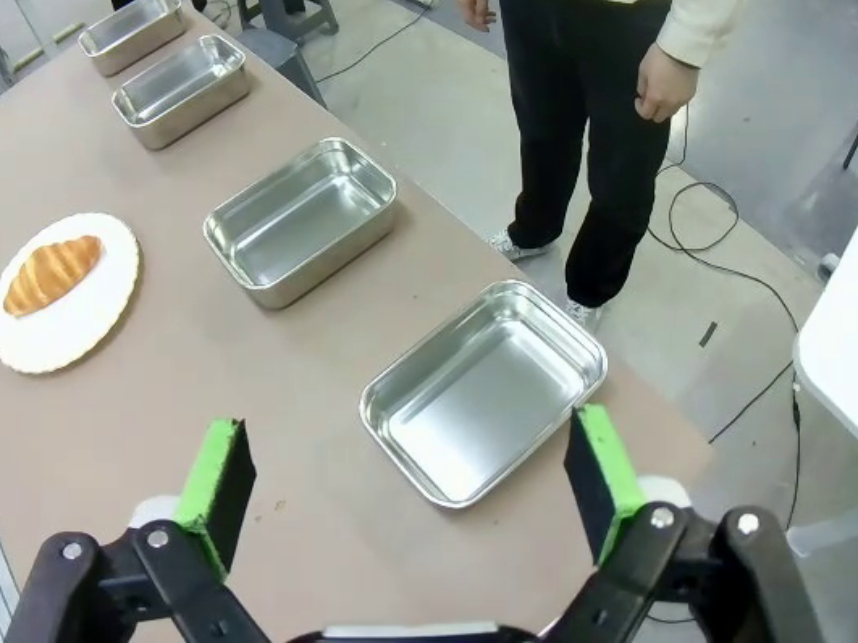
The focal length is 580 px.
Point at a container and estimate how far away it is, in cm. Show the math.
Position in the image: (487, 388)
Edge pixels: (433, 332), (535, 446)
Apparent size = √((535 - 433)² + (446 - 332)²) = 153 px
Actual size ≈ 13.0 cm
Depth = focal length × actual size / apparent size = 580 × 13.0 / 153 = 49.3 cm
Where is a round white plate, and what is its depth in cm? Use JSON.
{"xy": [39, 343], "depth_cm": 58.6}
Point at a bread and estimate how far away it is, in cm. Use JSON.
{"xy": [57, 267], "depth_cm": 62.2}
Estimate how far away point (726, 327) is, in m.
1.395
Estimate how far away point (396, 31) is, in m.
2.391
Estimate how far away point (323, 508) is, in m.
0.461
